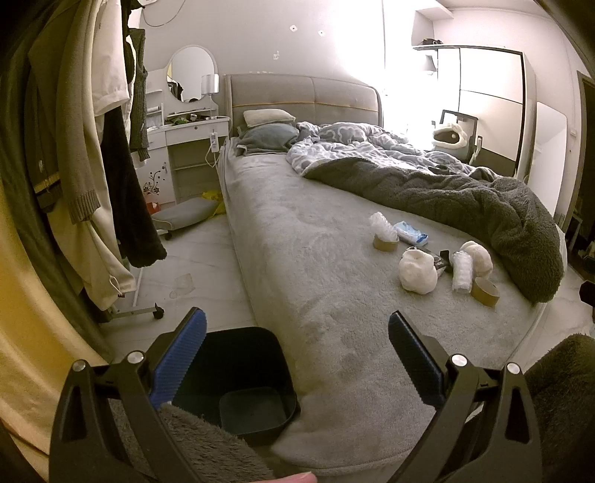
| point (417, 83) range from camera | 185.3 cm |
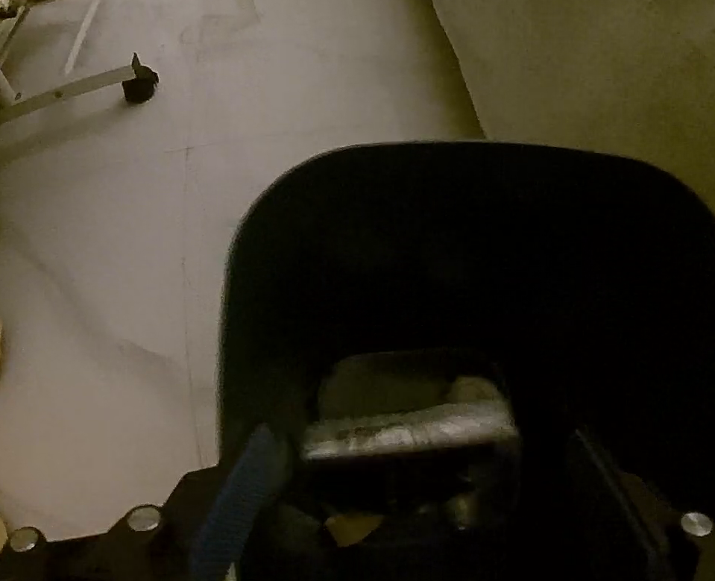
| point (199, 130) range from camera | 49.8 cm |
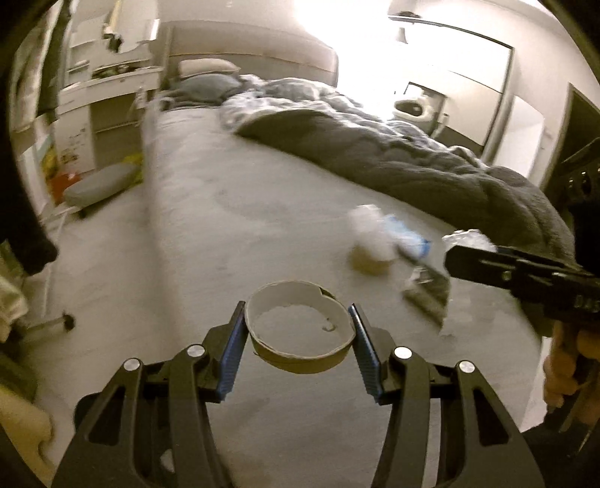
| point (317, 91) range from camera | 129.1 cm |
